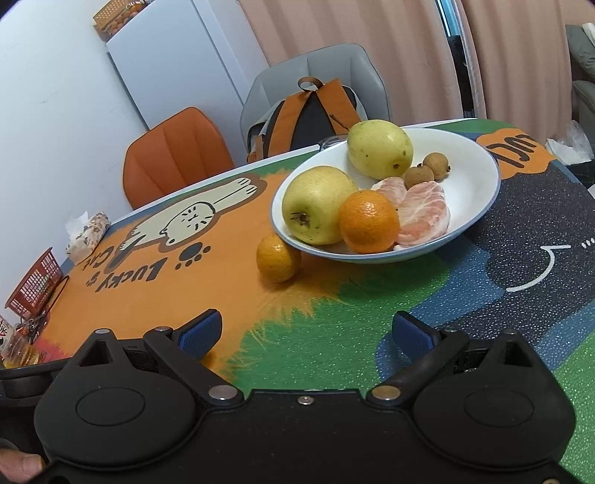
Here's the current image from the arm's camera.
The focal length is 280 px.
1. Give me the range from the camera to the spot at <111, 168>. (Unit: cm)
Approximately 90.4 cm.
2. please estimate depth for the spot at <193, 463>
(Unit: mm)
Approximately 35 mm.
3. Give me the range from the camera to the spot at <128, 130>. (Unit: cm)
Approximately 98.3 cm.
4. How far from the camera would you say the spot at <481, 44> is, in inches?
Approximately 35.7 in.
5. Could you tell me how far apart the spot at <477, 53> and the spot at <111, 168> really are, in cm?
Approximately 180.4 cm.
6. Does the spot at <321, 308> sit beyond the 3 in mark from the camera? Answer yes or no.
Yes.
